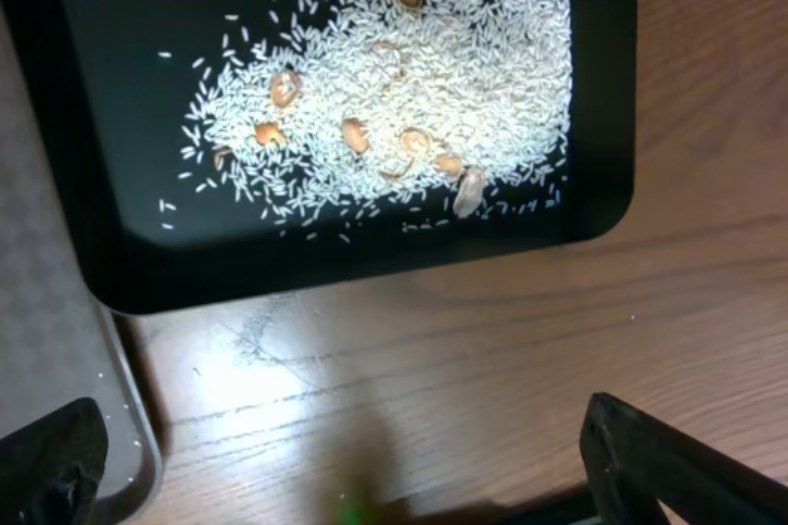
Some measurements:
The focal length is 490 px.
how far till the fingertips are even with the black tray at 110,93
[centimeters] 18 centimeters.
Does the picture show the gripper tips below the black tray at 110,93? Yes.
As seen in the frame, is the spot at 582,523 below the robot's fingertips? Yes.
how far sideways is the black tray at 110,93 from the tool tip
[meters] 0.11 meters left.
